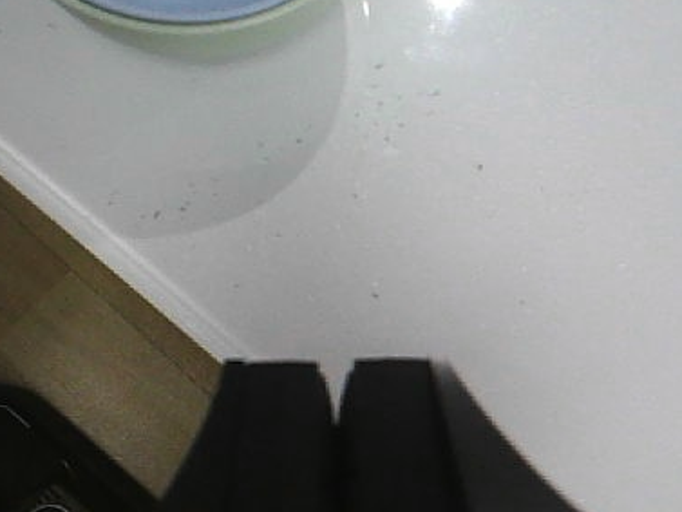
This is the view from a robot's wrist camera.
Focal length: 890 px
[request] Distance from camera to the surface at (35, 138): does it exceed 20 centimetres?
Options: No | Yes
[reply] Yes
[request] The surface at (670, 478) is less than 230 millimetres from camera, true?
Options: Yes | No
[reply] No
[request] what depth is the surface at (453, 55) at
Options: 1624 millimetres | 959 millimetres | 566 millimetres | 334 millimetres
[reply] 334 millimetres
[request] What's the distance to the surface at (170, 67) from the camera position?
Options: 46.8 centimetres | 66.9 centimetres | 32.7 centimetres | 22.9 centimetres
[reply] 32.7 centimetres
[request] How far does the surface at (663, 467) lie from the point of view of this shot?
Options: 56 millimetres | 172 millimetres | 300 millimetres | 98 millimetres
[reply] 300 millimetres
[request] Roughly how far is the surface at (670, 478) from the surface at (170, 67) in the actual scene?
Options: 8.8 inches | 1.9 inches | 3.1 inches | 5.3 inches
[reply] 8.8 inches
